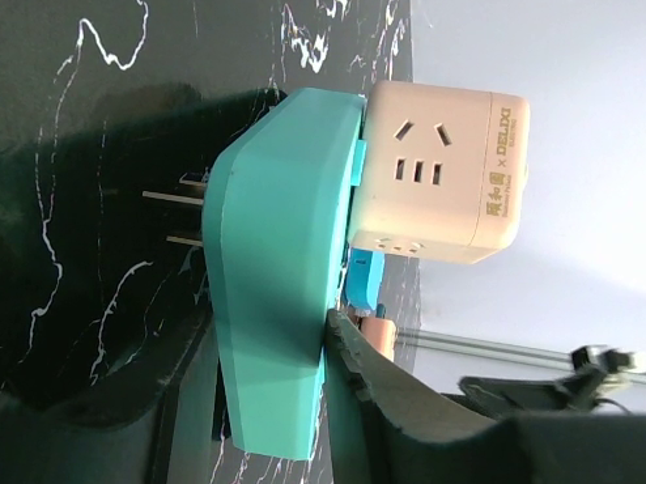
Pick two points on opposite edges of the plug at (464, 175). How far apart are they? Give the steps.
Real span: about 5.4 cm
Edges: (365, 163), (524, 183)
Span in pixels = sqrt((524 - 365)^2 + (183 - 163)^2) = 160 px
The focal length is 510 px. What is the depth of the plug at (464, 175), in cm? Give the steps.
Distance = focal length * real span / span in pixels = 510 * 5.4 / 160 = 17.2 cm
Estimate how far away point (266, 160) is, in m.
0.115
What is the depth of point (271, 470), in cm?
25.8
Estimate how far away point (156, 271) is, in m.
0.144
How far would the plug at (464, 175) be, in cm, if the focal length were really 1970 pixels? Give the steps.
Distance = focal length * real span / span in pixels = 1970 * 5.4 / 160 = 66.5 cm
